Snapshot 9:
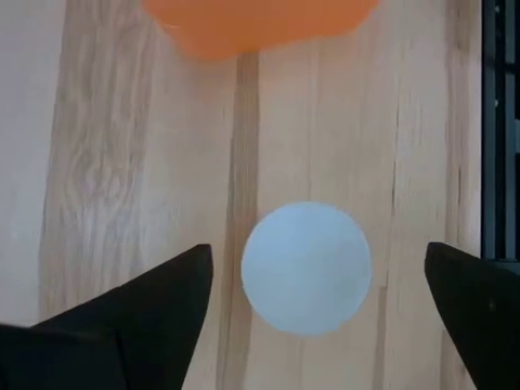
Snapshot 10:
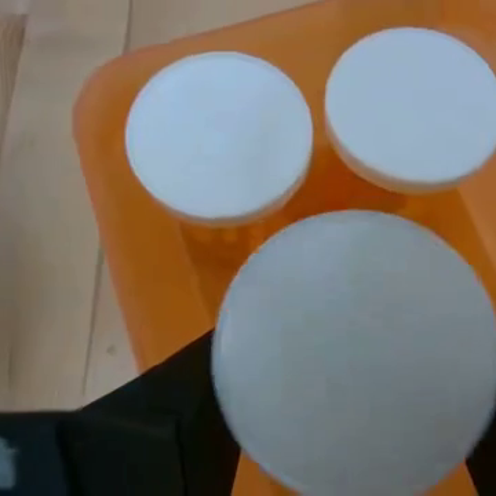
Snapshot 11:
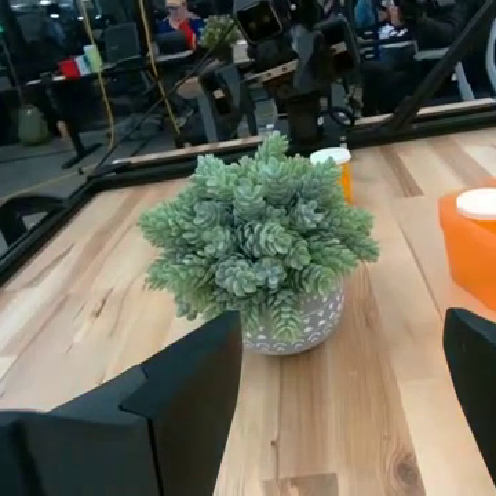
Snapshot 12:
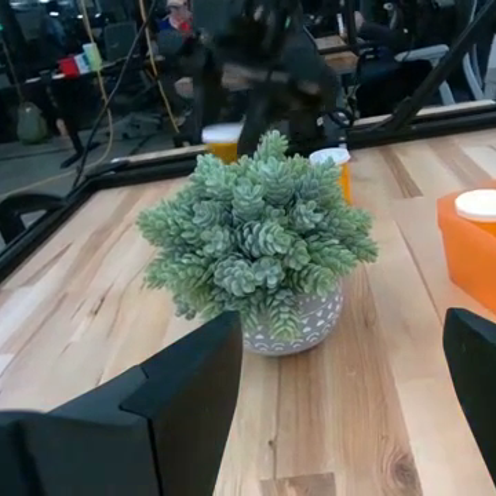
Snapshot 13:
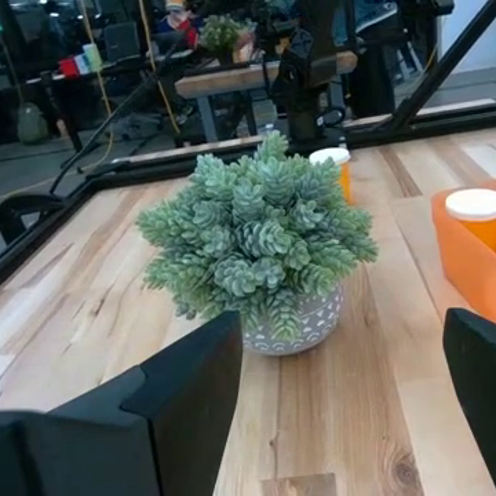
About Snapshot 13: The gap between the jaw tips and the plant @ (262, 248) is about 5.9 inches.
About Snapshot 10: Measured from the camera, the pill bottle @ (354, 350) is 2.7 inches away.
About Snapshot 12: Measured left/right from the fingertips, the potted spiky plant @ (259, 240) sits 1.5 inches left.
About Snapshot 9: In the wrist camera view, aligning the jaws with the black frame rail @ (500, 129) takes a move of 4.6 inches right and 0.9 inches up.
